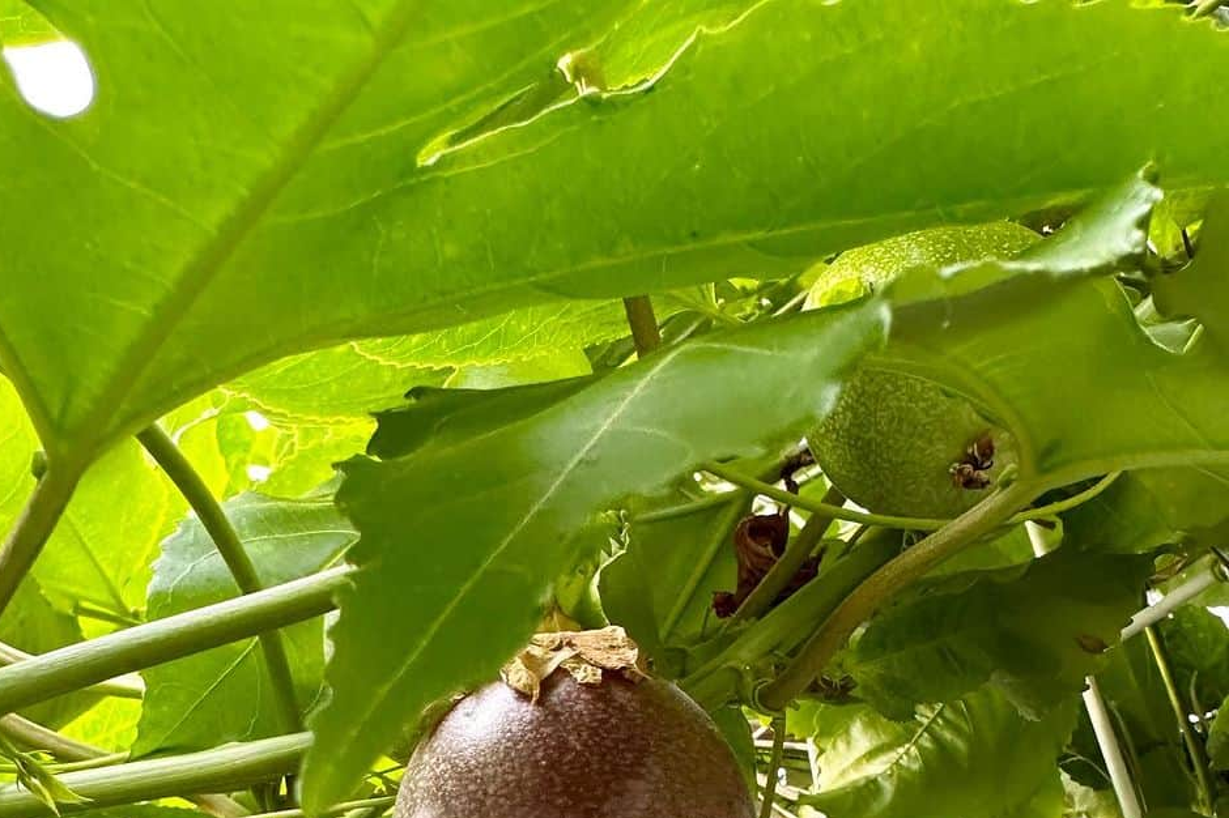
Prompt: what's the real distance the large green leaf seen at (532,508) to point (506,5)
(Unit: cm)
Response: approx 6.4 centimetres

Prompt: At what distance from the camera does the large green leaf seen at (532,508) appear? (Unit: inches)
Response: 11.8 inches, roughly.

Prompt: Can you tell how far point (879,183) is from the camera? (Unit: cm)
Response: Roughly 30.5 centimetres from the viewpoint.

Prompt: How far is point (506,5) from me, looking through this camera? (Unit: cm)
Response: Roughly 29.8 centimetres.

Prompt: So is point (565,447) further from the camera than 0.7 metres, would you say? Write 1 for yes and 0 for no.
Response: 0

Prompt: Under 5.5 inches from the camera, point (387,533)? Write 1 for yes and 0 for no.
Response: 0

